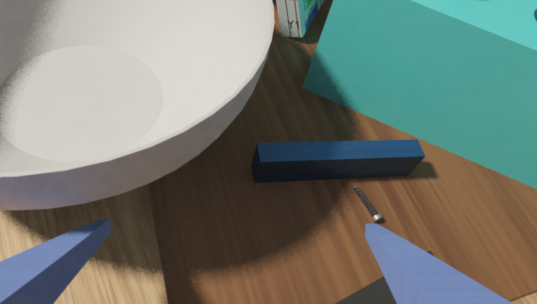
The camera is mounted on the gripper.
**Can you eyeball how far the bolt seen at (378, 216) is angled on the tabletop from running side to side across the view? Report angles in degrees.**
about 62 degrees

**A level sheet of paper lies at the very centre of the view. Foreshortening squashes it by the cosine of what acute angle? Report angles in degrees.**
about 37 degrees

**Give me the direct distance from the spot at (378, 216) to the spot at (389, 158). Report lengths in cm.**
about 3 centimetres

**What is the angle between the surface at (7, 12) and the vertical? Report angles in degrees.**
about 52 degrees

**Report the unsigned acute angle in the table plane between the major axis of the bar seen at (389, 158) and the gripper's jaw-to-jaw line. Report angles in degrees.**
about 10 degrees

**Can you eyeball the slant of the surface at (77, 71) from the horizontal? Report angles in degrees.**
about 0 degrees

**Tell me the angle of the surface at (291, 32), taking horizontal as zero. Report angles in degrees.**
about 90 degrees

